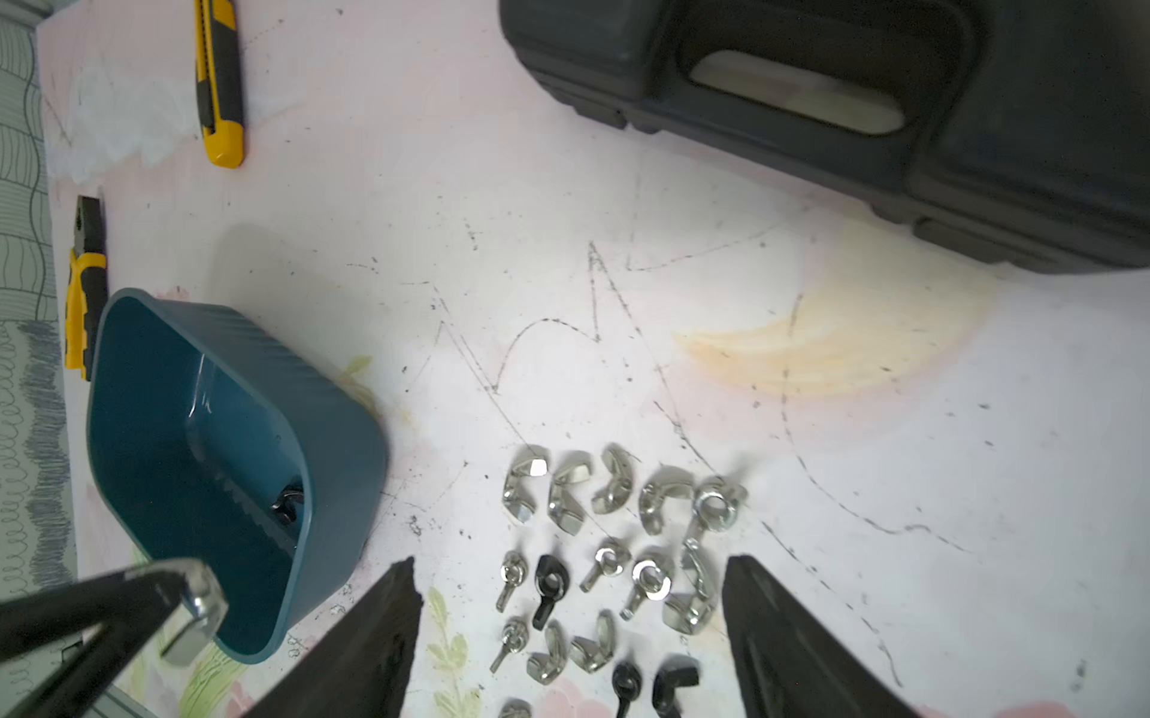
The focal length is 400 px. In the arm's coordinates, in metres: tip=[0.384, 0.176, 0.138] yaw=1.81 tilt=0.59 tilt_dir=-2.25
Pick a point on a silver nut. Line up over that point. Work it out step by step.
Silver nut: at (201, 596)
Going straight down, the gripper lands at: (659, 455)
Error right in the picture ≈ -0.144 m
Error up in the picture ≈ -0.035 m
Picture right, in the arm's axes = (cos(yaw), sin(yaw)) = (cos(1.81), sin(1.81)) = (-0.237, 0.972)
Picture up, in the arm's axes = (-sin(yaw), cos(yaw)) = (-0.972, -0.237)
Move = error right * picture right + error up * picture up = -0.144 * (-0.237, 0.972) + (-0.035) * (-0.972, -0.237) = (0.068, -0.132) m
Goal = tip + move = (0.384, 0.176) + (0.068, -0.132) = (0.452, 0.044) m
Length of the move = sqrt(0.068^2 + (-0.132)^2) = 0.148 m
Lined up to begin with (within 0.02 m)? 0.148 >= 0.02, so no
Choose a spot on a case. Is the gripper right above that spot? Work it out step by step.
Case: at (810, 93)
Going straight down, the gripper lands at: (659, 455)
Error right in the picture ≈ 0.064 m
Error up in the picture ≈ 0.154 m
Picture right, in the arm's axes = (cos(yaw), sin(yaw)) = (cos(1.81), sin(1.81)) = (-0.237, 0.972)
Picture up, in the arm's axes = (-sin(yaw), cos(yaw)) = (-0.972, -0.237)
Move = error right * picture right + error up * picture up = 0.064 * (-0.237, 0.972) + 0.154 * (-0.972, -0.237) = (-0.165, 0.026) m
Goal = tip + move = (0.384, 0.176) + (-0.165, 0.026) = (0.219, 0.202) m
Length of the move = sqrt((-0.165)^2 + 0.026^2) = 0.167 m
Lined up (within 0.02 m)? 0.167 >= 0.02, so no
